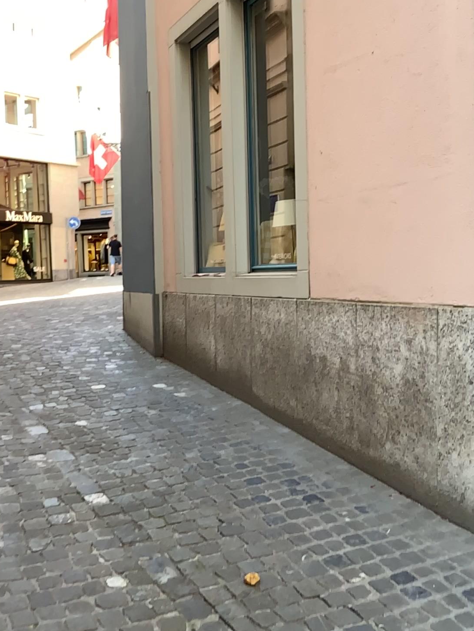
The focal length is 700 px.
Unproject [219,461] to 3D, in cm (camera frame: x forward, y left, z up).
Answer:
(387, 10, -80)

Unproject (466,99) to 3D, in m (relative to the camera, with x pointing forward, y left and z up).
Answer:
(2.98, -0.98, 0.92)

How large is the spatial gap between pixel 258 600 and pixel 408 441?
1228 millimetres

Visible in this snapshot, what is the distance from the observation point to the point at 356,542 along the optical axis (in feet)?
9.67

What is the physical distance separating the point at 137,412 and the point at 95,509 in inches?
61.4

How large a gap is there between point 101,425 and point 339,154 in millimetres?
2221

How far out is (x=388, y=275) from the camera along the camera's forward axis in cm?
355

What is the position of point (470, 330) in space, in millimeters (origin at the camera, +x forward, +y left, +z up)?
(3045, -1010, -65)

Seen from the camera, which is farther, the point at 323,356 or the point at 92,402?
the point at 92,402

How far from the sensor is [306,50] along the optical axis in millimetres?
4088

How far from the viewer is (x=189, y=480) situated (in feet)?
11.8

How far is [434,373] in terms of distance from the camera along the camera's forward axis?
323cm

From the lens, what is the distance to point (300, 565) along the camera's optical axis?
9.08 ft

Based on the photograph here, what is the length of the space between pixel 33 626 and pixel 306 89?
3.18 m

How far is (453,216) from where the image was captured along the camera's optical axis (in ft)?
10.2

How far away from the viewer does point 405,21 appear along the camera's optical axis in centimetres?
328

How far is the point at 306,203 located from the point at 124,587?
97.3 inches

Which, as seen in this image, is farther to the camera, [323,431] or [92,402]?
[92,402]

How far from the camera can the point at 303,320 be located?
426 centimetres

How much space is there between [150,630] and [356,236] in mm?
2268
